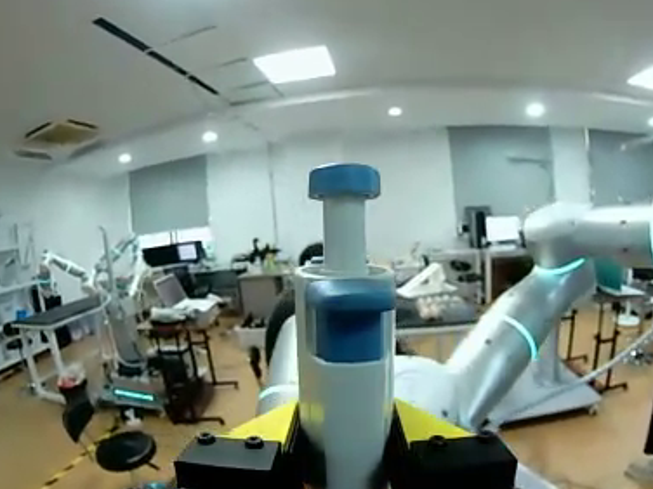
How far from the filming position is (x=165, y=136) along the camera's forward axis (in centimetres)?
404.7

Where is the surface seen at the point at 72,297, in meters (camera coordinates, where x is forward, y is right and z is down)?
(4.379, -3.692, 0.702)

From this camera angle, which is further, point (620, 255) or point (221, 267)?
point (221, 267)

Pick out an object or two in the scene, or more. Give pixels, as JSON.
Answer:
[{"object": "blue plunger button", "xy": [346, 354]}]

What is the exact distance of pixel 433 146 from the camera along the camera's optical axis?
16.813 feet

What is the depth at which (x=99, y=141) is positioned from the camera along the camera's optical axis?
381.8 centimetres

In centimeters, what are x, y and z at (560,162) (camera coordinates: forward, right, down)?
(487.2, 364.4, -135.7)

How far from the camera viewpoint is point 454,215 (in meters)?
5.168

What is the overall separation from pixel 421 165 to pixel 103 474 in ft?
16.882

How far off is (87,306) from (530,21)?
443.3 centimetres

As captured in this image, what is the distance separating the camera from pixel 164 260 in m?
5.539

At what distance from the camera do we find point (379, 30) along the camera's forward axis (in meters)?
2.356

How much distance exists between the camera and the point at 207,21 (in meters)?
1.962

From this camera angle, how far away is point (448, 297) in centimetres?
197.3

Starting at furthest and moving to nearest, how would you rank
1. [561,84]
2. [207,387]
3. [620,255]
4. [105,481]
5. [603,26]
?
1. [561,84]
2. [207,387]
3. [603,26]
4. [105,481]
5. [620,255]

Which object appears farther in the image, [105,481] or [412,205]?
[412,205]

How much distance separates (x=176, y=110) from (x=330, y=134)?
95.43 inches

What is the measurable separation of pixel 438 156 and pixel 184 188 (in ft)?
12.939
